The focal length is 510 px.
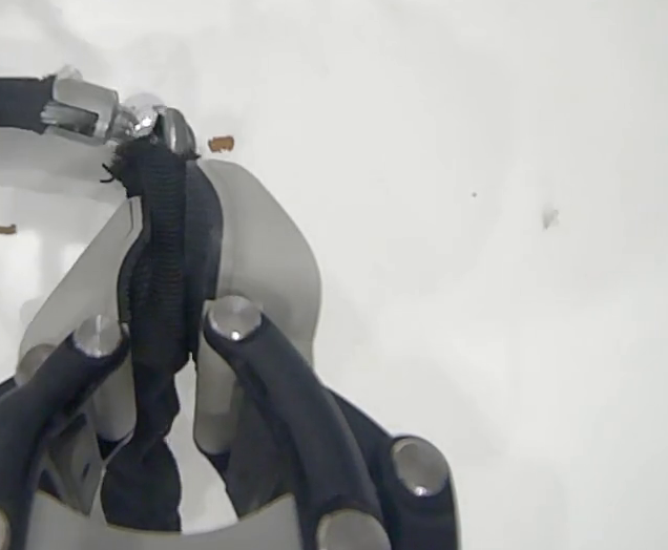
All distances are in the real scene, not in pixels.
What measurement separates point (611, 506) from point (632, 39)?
8.11 inches

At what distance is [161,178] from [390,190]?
4.75 inches

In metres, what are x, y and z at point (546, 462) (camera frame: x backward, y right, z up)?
(-0.254, 0.087, -0.079)

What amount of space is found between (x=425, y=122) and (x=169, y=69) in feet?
0.328

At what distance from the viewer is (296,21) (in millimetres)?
174

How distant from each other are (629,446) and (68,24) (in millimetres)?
296

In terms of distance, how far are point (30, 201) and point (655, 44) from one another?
0.266 metres

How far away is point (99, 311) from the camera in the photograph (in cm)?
8.6

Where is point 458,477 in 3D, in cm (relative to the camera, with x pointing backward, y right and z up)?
(-23.6, 4.7, -8.2)

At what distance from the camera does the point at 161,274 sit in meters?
0.097

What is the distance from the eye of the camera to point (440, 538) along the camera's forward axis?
7.5 centimetres

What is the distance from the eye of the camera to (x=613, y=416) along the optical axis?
0.869ft

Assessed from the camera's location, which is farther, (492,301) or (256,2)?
(492,301)

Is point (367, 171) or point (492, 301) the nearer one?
point (367, 171)

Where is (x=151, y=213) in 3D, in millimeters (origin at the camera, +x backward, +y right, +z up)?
(-95, -36, 11)

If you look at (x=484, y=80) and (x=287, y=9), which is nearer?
(x=287, y=9)

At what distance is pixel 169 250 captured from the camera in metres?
0.096

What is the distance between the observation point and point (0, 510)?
2.17 inches

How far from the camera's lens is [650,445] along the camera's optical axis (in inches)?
10.94

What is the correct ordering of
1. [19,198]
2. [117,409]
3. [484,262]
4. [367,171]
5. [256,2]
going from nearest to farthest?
[117,409] < [19,198] < [256,2] < [367,171] < [484,262]

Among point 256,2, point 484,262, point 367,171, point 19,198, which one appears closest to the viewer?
point 19,198

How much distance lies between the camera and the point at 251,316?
0.080 meters

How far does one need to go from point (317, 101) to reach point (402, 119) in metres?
0.035
